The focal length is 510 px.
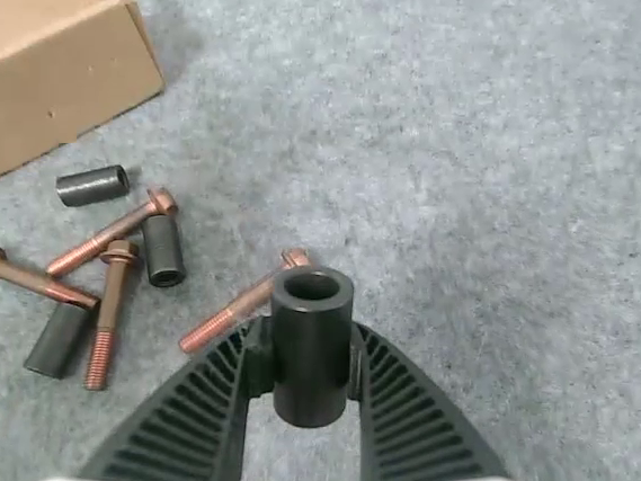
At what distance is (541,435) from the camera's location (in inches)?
8.62

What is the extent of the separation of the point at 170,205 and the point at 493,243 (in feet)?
0.573

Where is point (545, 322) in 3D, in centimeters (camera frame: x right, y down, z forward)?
(10.9, 4.0, 24.3)

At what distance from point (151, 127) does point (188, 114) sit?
0.024m

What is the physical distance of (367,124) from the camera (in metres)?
0.311

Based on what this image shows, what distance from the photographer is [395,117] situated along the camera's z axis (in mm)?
311

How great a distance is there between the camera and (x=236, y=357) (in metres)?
0.116

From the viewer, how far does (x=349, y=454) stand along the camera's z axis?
223mm

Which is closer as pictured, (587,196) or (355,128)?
(587,196)

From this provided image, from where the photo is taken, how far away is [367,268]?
265 millimetres

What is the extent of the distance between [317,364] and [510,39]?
0.297 m

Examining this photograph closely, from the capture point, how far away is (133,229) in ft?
0.924

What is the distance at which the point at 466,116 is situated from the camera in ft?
1.009

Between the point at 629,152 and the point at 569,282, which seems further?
the point at 629,152

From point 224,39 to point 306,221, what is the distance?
16.0cm

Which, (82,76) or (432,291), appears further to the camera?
(82,76)

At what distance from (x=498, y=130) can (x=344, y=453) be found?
20.2 cm

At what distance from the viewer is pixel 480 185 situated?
283 millimetres

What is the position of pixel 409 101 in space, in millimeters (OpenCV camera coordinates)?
(55, -86, 317)

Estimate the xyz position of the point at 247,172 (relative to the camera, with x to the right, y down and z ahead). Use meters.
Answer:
(-0.043, -0.040, 0.302)

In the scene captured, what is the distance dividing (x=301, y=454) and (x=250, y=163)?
0.165m

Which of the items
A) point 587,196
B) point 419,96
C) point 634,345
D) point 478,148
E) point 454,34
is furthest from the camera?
point 454,34

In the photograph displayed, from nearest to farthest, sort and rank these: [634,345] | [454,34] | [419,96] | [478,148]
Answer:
[634,345], [478,148], [419,96], [454,34]
